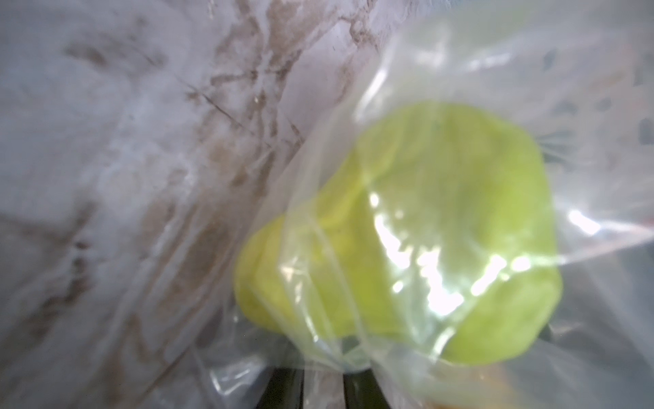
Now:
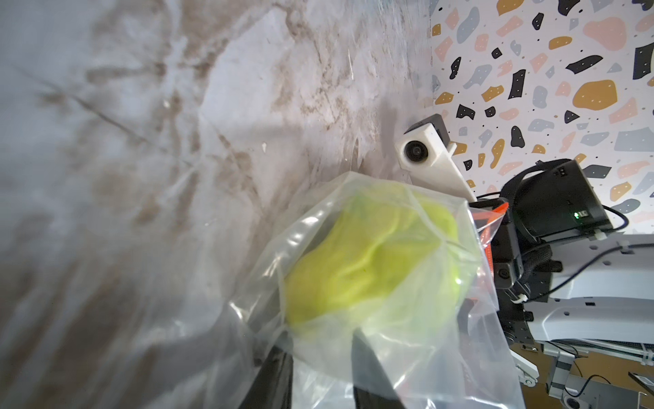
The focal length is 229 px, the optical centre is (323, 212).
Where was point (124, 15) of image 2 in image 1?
[234, 39]
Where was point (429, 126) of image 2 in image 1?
moved
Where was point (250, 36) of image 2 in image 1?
[319, 45]
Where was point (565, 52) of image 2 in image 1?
out of view
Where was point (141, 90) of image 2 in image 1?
[241, 90]
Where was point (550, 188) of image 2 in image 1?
moved
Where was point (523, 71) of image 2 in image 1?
out of view
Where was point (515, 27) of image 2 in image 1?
out of view
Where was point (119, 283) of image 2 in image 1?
[219, 225]
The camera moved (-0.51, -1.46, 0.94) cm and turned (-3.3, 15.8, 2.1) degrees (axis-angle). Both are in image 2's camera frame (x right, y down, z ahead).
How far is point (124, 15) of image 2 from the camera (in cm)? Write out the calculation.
Same point in image 1: (234, 39)
Lens distortion: small, but non-square pixels can throw off triangulation
Estimated depth: about 5.7 cm
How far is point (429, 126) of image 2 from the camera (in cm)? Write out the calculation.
Same point in image 1: it moved, so can't triangulate
Estimated depth: about 19.0 cm
